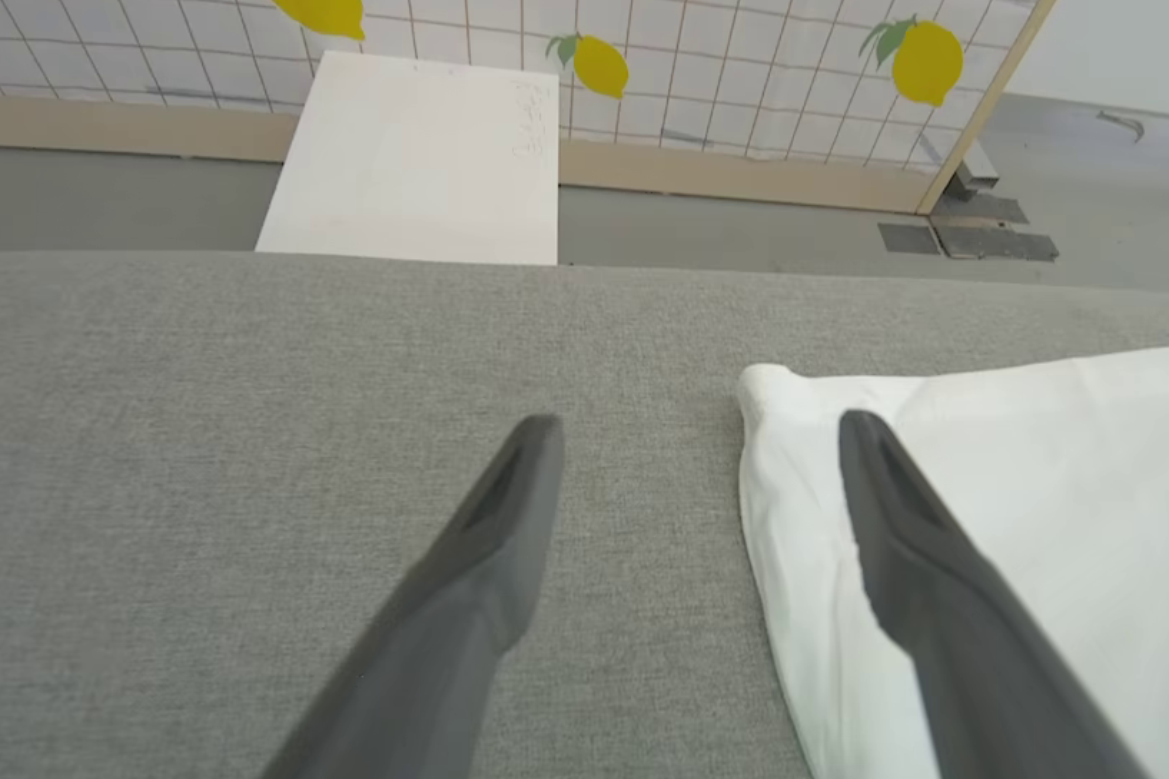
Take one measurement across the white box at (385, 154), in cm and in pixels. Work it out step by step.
True size ~ 22.4 cm
Opposite edges: (287, 149), (559, 164)
Apparent size = sqrt((559 - 287)**2 + (164 - 149)**2) = 272 px
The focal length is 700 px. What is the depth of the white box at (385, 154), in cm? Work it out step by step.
Distance from the camera = focal length * true size / apparent size = 700 * 22.4 / 272 = 57.6 cm
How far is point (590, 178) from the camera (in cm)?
79.5
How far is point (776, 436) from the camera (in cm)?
21.0
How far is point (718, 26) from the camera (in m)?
0.666
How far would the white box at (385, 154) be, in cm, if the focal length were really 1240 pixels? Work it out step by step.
Distance from the camera = focal length * true size / apparent size = 1240 * 22.4 / 272 = 102.1 cm
